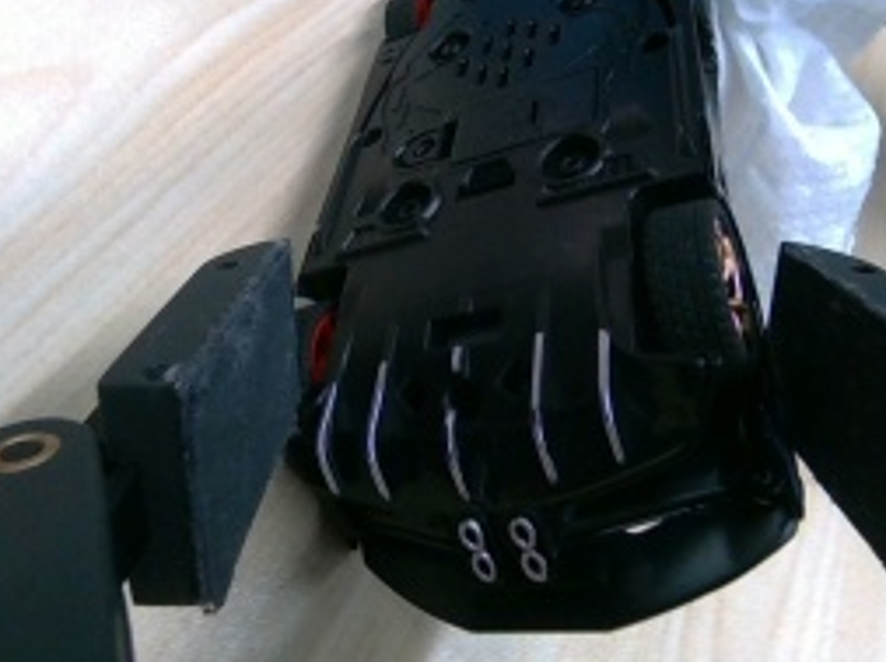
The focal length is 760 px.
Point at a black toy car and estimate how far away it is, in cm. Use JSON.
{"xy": [541, 453], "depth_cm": 8.0}
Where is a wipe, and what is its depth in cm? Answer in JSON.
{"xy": [796, 22], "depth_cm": 12.7}
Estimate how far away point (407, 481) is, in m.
0.087
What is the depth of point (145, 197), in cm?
13.5
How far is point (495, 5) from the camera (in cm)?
15.1
